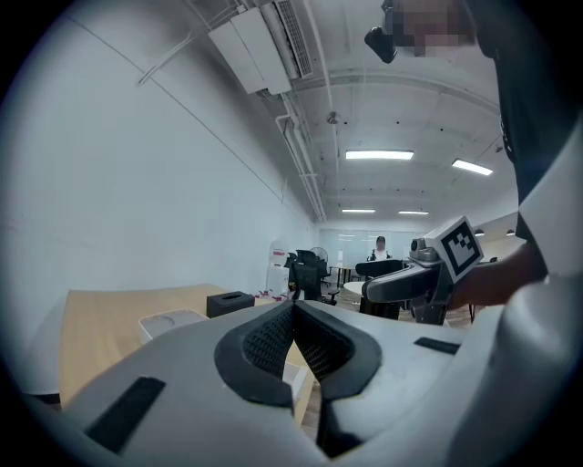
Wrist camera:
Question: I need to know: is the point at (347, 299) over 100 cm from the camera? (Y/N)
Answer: Y

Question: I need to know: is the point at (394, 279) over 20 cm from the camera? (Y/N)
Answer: N

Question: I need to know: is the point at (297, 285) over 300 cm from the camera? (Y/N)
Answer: N

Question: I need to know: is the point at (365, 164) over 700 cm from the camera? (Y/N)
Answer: N

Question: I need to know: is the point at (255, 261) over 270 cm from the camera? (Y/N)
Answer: N

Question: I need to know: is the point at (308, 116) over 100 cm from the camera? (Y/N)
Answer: Y

